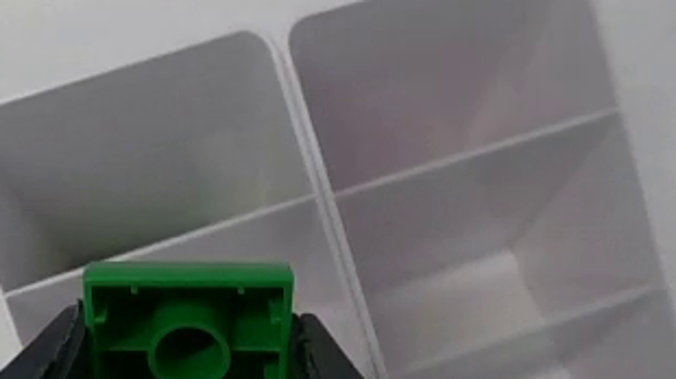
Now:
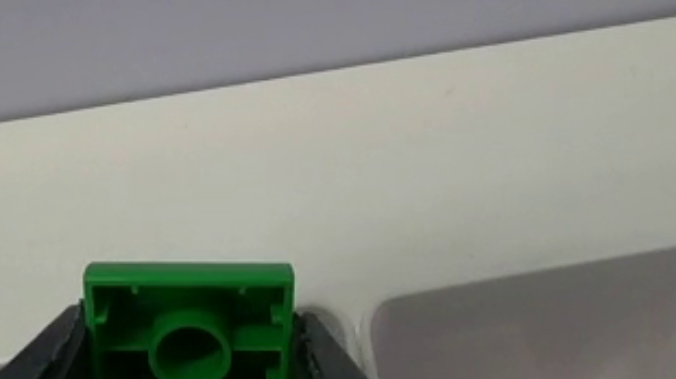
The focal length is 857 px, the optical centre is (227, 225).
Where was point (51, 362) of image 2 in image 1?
on the gripper
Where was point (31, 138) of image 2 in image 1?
out of view
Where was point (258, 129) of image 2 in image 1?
out of view
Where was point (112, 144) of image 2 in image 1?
out of view
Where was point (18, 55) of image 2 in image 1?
out of view
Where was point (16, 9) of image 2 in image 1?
out of view
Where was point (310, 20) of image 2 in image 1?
out of view
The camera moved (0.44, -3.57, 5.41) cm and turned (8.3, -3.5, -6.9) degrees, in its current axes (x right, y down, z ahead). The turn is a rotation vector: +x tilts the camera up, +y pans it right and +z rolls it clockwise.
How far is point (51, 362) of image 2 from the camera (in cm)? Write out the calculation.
Match in image 1: it moves with the camera, so can't triangulate
Depth ≈ 11.5 cm
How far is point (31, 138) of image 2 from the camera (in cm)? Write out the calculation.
Match in image 1: out of view, so can't triangulate
Depth ≈ 38.7 cm
